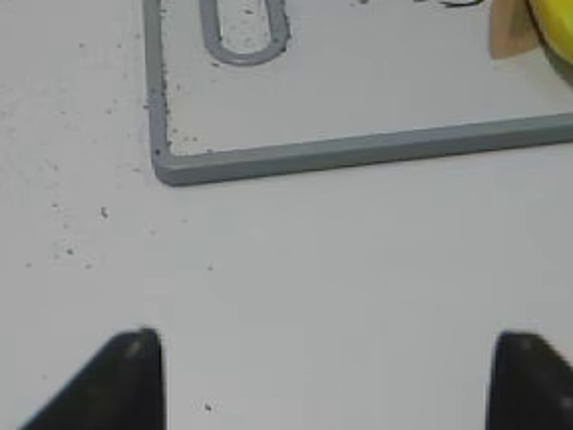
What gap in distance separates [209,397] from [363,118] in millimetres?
140

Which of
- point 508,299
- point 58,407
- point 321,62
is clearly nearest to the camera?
point 58,407

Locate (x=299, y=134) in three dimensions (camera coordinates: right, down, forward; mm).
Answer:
(6, -35, 422)

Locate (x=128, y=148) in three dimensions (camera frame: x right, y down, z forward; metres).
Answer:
(-0.069, -0.029, 0.428)

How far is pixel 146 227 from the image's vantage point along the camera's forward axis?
40.4 cm

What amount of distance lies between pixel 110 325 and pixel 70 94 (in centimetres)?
12.4

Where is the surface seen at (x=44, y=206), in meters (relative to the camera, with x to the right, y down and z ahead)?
(-0.101, -0.004, 0.413)

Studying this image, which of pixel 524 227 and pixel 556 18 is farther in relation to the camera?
pixel 556 18

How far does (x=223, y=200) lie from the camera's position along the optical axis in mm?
409

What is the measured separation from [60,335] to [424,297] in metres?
0.140

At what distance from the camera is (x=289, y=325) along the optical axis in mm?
374

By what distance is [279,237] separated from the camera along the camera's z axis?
0.398 meters

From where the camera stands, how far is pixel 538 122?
0.417 metres

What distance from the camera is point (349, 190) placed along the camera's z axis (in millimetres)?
409

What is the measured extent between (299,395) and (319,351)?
0.019m

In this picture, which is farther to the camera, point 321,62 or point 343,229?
point 321,62

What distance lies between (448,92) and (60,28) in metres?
0.191

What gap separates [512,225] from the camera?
394mm

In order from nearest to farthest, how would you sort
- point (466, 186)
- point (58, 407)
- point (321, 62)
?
1. point (58, 407)
2. point (466, 186)
3. point (321, 62)

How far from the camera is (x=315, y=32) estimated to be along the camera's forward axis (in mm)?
457

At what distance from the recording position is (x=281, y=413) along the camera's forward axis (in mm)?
355

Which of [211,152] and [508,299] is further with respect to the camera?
[211,152]

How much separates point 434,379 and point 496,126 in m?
0.120
